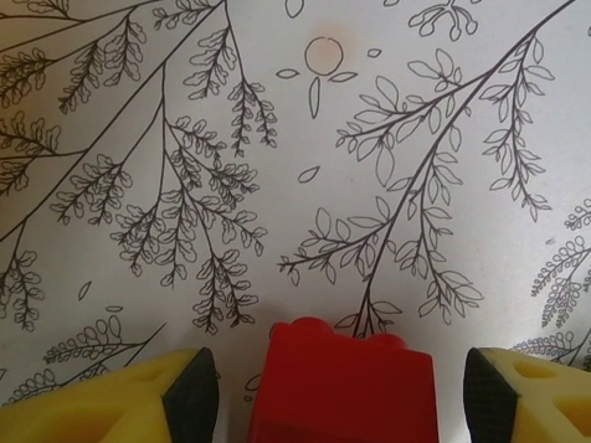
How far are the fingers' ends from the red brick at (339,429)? About 14 millimeters straight-line.
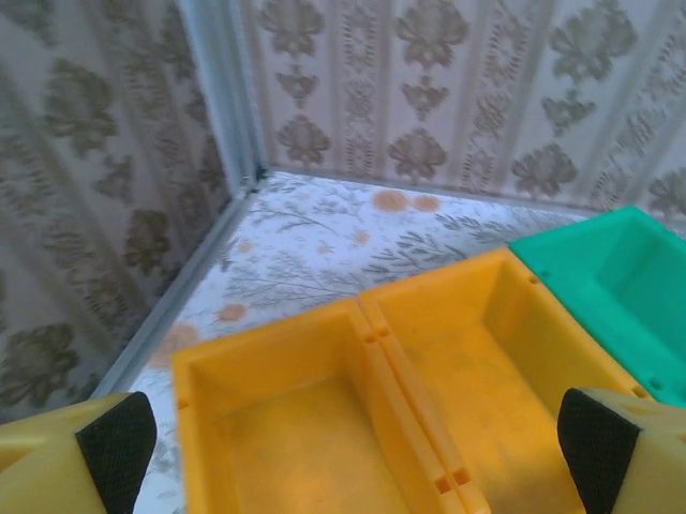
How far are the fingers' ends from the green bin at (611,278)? About 355 millimeters straight-line.
